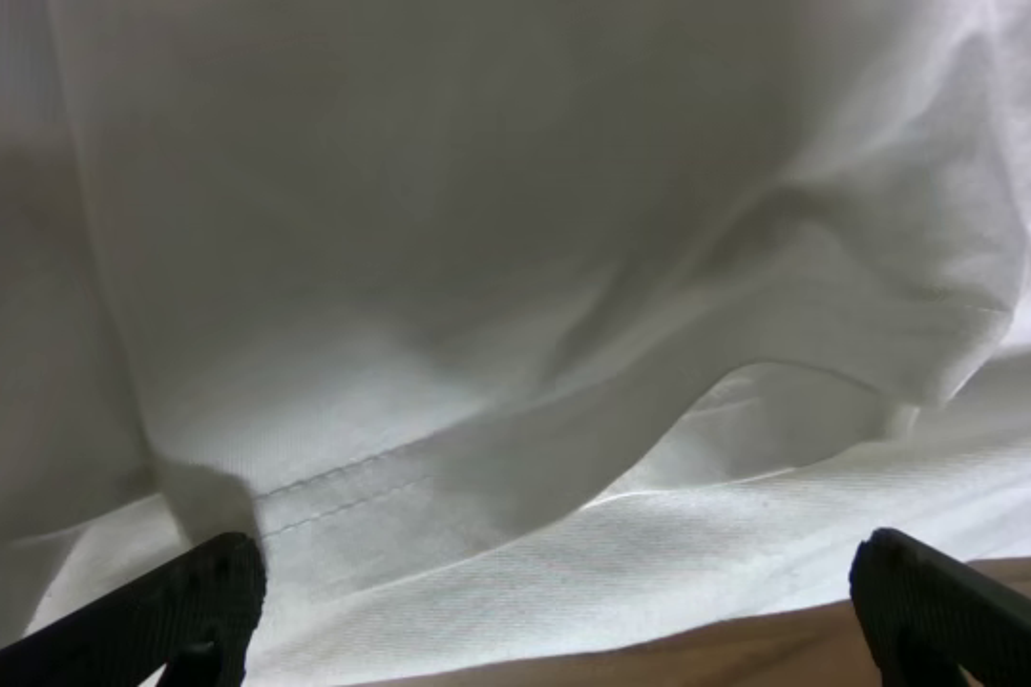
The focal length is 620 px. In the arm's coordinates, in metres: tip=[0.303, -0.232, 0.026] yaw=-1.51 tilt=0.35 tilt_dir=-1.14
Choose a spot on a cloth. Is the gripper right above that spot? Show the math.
Cloth: pixel (438, 277)
Spot straight below the gripper: (519, 494)
Error right in the picture ≈ -0.013 m
Error up in the picture ≈ 0.041 m
Picture right, in the arm's axes = (cos(yaw), sin(yaw)) = (cos(-1.51), sin(-1.51)) = (0.061, -0.998)
Picture up, in the arm's axes = (-sin(yaw), cos(yaw)) = (0.998, 0.061)
Move = error right × picture right + error up × picture up = -0.013 × (0.061, -0.998) + 0.041 × (0.998, 0.061) = (0.040, 0.015) m
New position = tip + move = (0.303, -0.232) + (0.040, 0.015) = (0.343, -0.217) m
Distance to move = √(0.040² + 0.015²) = 0.043 m
Lined up (within 0.02 m)? 0.043 ≥ 0.02, so no
